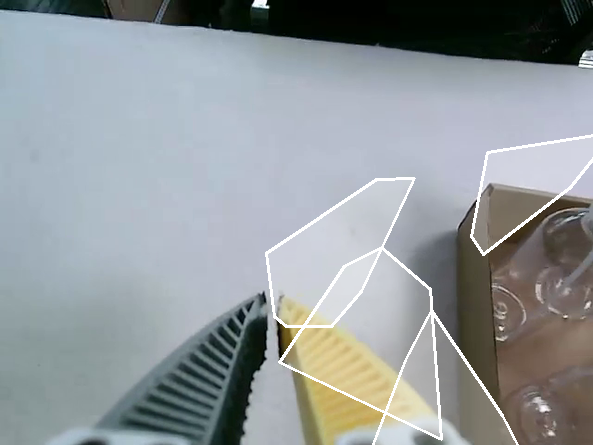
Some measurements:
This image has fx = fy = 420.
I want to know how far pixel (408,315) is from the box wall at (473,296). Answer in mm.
41 millimetres
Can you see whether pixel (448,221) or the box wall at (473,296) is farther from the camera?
pixel (448,221)
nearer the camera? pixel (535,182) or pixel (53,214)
pixel (53,214)
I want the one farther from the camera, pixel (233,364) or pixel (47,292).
pixel (47,292)
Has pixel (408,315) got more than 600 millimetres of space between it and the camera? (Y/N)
N
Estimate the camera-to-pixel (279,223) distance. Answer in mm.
285 millimetres
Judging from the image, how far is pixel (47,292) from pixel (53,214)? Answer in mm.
56 millimetres
